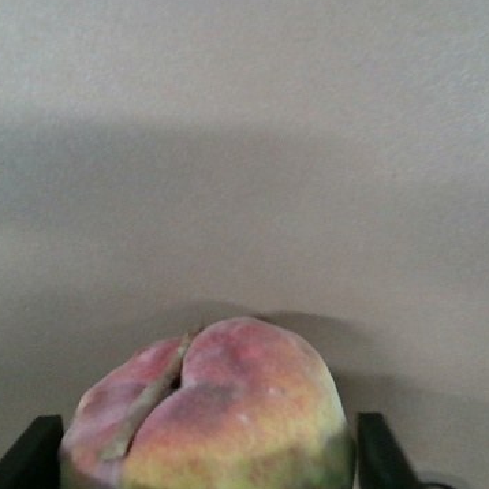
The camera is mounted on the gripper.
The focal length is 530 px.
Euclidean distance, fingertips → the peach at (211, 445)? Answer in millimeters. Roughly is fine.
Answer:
About 49 mm
